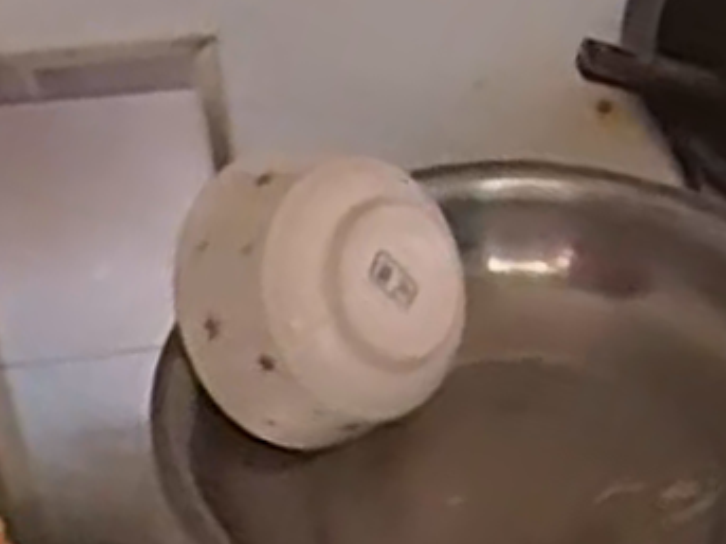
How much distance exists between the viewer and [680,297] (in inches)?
29.01

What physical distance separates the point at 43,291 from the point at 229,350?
2.251 feet

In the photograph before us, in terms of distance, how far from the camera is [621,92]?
0.944 metres

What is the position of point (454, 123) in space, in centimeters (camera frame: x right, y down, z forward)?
(5.6, -9.0, 99.2)

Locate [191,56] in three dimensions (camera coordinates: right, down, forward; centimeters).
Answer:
(-10.2, -12.9, 100.4)

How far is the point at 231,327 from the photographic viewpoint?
2.198ft

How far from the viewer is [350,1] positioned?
1.107m

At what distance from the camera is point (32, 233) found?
1288 millimetres

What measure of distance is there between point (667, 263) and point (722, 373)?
0.251ft

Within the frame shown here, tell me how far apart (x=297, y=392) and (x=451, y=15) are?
49.0 cm

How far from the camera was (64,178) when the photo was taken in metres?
1.245

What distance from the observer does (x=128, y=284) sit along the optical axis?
4.303 ft

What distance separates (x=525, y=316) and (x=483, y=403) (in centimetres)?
5.1

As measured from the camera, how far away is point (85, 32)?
1021mm

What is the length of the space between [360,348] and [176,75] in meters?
0.396

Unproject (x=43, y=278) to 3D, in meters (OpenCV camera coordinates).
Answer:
(-0.253, 0.007, 1.318)

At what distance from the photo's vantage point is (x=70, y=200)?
1.257 m
